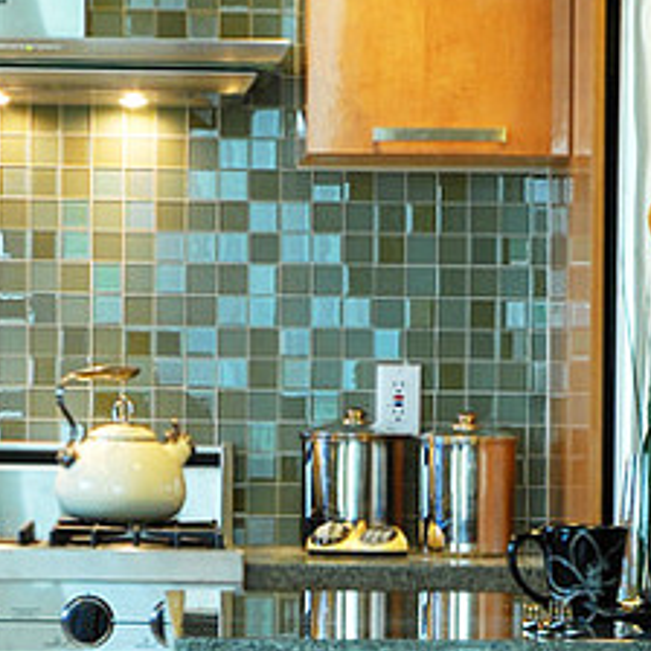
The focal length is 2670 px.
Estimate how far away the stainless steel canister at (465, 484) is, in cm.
468.0
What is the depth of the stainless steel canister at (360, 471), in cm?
465.6
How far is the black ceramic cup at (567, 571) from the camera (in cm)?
277.0
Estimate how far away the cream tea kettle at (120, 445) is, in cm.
443.4
